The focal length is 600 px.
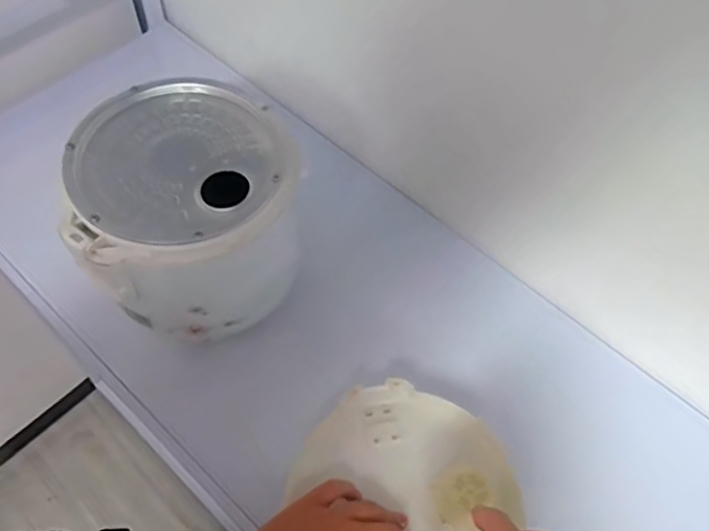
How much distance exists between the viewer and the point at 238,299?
606 millimetres

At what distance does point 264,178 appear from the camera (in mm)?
525

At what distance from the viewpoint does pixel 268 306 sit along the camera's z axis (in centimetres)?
63.2

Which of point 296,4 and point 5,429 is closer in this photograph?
point 296,4

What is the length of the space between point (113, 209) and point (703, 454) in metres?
0.676

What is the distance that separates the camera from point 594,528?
0.673 meters

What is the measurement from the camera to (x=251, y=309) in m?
0.612

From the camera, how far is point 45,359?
1.449 m

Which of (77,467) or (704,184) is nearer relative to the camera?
(704,184)

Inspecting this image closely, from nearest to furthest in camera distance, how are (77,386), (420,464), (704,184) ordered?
(420,464)
(704,184)
(77,386)

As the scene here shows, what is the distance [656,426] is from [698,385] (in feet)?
0.225

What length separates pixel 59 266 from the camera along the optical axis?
884mm

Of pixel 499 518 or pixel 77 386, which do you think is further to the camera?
pixel 77 386

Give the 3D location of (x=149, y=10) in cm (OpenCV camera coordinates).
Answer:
(-31.3, -39.0, 91.1)

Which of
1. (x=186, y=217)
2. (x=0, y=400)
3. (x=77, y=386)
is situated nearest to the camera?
(x=186, y=217)

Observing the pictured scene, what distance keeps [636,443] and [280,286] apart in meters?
0.453

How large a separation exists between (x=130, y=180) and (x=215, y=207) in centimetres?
8.1

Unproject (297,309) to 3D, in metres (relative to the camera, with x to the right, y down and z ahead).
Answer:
(-0.063, 0.049, 0.666)

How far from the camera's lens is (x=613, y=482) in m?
0.689

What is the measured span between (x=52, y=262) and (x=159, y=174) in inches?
17.73

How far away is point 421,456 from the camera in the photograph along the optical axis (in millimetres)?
558

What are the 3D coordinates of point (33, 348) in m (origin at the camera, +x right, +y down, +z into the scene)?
(-0.764, 0.197, 1.419)

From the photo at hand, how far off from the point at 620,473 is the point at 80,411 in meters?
1.427
